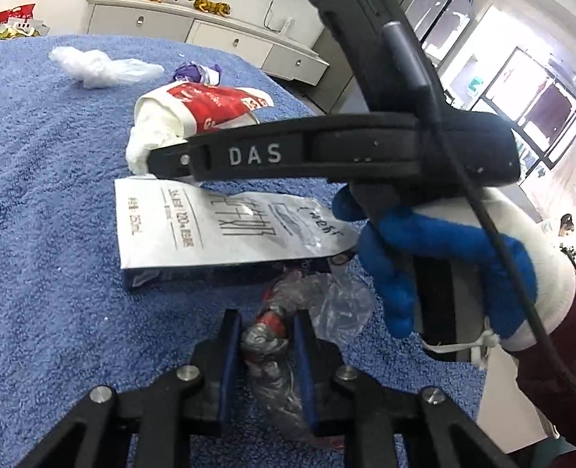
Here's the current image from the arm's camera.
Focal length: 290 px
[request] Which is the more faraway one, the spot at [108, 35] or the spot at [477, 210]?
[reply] spot at [108, 35]
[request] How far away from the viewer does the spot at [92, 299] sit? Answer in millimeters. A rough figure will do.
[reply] 105
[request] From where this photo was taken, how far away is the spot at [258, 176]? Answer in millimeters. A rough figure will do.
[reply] 95
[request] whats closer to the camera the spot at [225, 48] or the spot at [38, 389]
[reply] spot at [38, 389]
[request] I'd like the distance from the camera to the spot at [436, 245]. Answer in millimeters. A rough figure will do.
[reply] 92
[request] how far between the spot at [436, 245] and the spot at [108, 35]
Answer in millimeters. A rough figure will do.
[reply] 491
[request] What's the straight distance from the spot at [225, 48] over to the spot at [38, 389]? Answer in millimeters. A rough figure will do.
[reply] 1916
